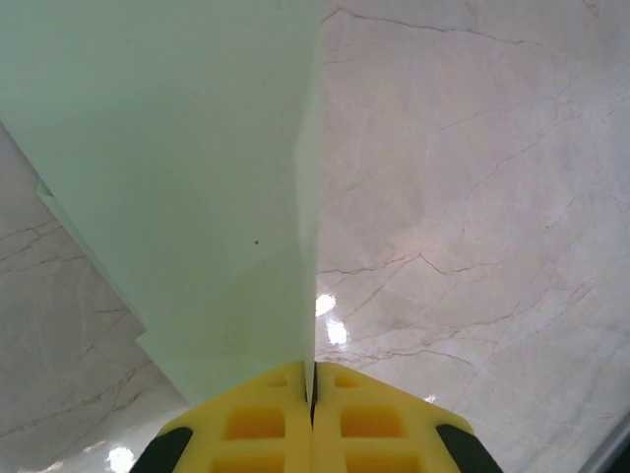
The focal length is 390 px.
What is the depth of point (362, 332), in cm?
13.3
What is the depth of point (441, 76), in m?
0.140
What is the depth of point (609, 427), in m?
0.220
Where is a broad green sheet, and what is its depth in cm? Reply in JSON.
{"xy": [162, 117], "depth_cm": 9.6}
